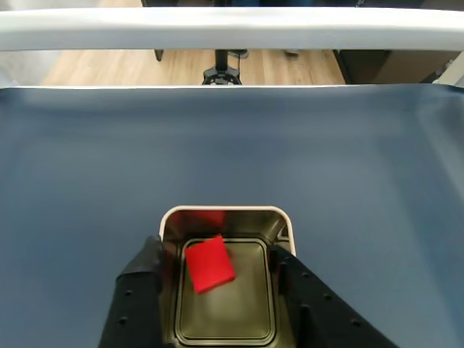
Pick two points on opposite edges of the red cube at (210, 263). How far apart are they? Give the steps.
Physical size ~ 3.4 cm
Opposite edges: (188, 271), (229, 257)
Size in pixels = sqrt((229 - 188)**2 + (271 - 257)**2) = 43 px
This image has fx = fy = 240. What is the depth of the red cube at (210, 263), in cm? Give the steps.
Depth = focal length * physical size / size in pixels = 240 * 3.4 / 43 = 19.0 cm
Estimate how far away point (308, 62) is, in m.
1.29
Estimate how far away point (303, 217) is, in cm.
23.9
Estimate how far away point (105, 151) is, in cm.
27.1
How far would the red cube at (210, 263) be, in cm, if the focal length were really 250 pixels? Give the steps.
Depth = focal length * physical size / size in pixels = 250 * 3.4 / 43 = 19.8 cm
